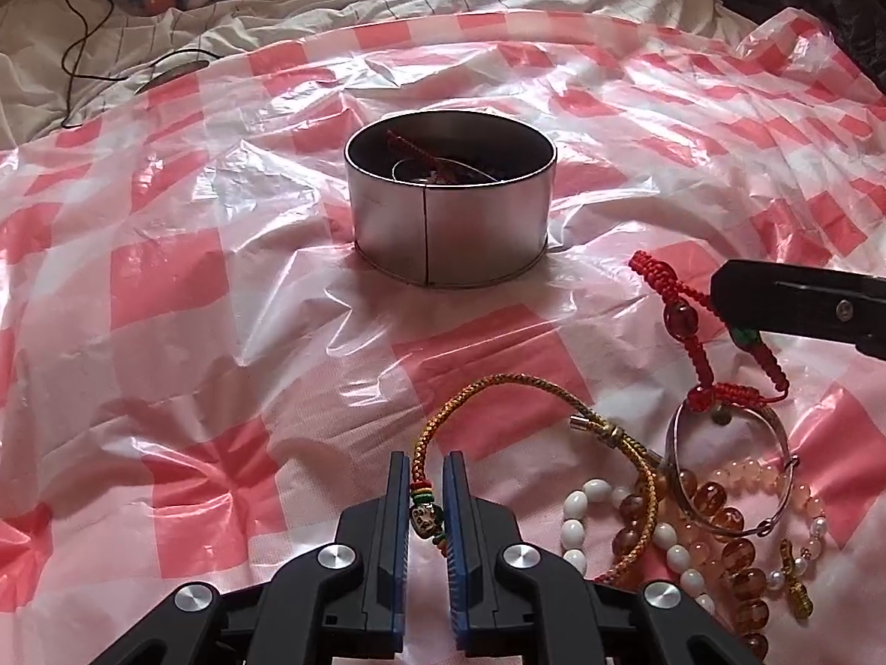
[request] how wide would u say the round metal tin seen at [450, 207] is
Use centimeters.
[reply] 8.9
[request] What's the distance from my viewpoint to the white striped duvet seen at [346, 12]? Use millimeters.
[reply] 534
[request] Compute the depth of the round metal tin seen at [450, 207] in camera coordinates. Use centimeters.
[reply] 17.5
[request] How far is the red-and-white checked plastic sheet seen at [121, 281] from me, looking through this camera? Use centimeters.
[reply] 18.0
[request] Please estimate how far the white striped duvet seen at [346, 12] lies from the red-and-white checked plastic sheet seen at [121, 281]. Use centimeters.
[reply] 57.9
